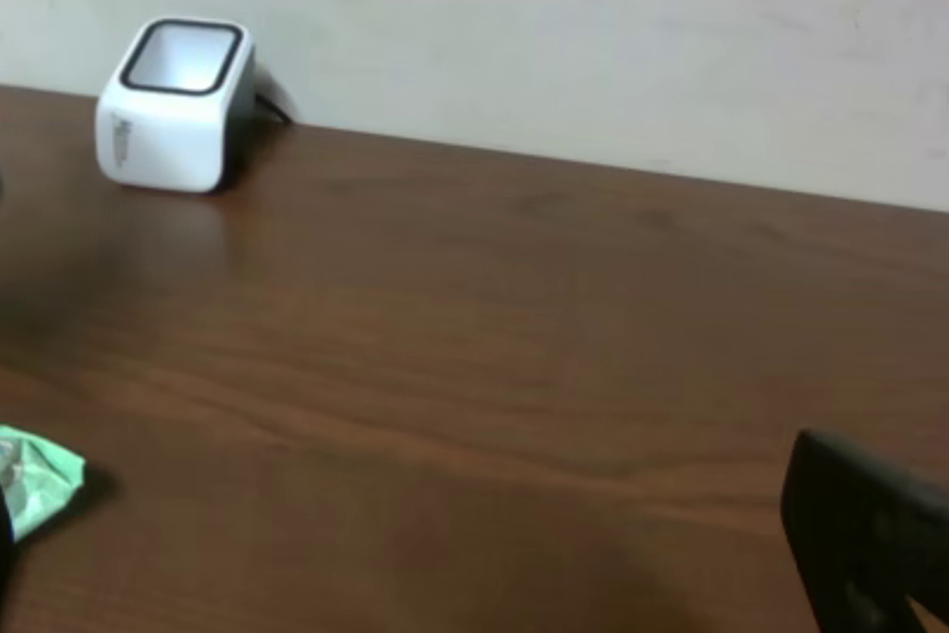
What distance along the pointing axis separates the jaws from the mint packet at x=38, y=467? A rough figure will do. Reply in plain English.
The along-axis distance from the fingertips to the mint packet at x=38, y=467 works out to 0.15 m.

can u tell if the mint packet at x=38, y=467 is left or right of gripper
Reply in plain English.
To bring the tool in line with the mint packet at x=38, y=467, nudge it left.

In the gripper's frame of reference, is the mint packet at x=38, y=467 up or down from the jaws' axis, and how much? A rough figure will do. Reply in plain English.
The TCP, moving up or down in the gripper frame to center on the mint packet at x=38, y=467, needs to go 0.12 m down.

